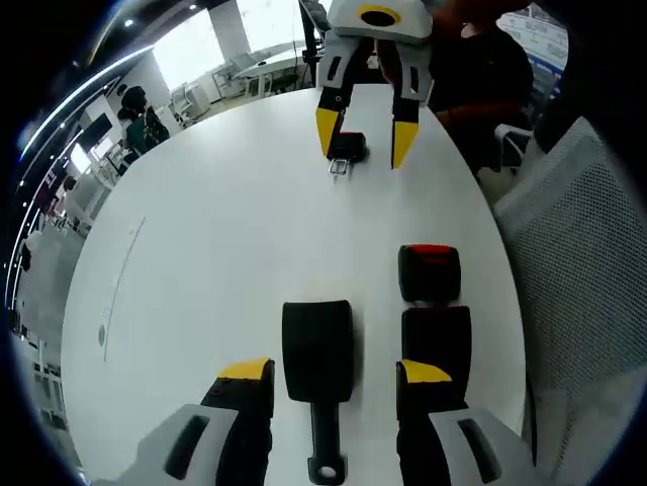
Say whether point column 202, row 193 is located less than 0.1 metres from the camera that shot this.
no

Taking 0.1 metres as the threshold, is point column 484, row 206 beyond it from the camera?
yes

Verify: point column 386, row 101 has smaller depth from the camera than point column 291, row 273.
no

